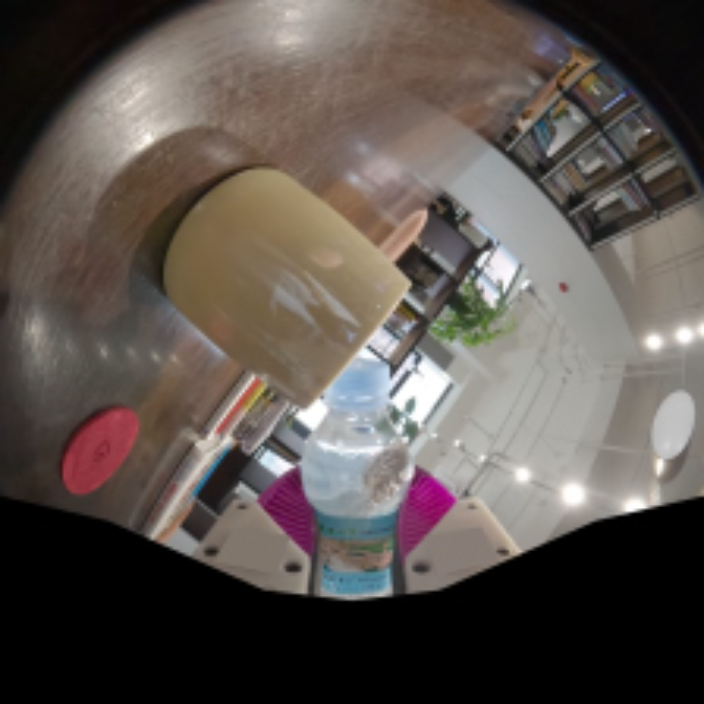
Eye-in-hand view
### I'd like the distance from the camera to the spot at pixel (535, 381). Answer in metres.
4.47 m.

### Can you tell me which is farther away, the spot at pixel (583, 356) or the spot at pixel (507, 281)?
The spot at pixel (507, 281).

### Identify whichever of the spot at pixel (548, 526) and the spot at pixel (284, 457) lies farther from the camera.
The spot at pixel (548, 526).

